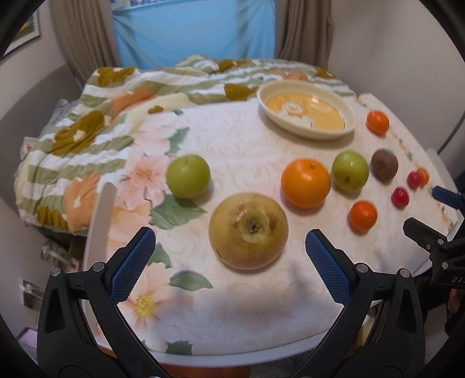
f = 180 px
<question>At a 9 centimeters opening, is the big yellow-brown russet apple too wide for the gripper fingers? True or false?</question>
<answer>false</answer>
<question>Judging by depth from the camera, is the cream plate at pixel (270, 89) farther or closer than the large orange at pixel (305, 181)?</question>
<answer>farther</answer>
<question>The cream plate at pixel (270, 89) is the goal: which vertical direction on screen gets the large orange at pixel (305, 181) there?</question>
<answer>up</answer>
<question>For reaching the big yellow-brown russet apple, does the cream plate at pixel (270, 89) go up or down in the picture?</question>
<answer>down</answer>
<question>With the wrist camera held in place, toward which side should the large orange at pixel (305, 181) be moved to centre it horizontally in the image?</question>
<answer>left</answer>
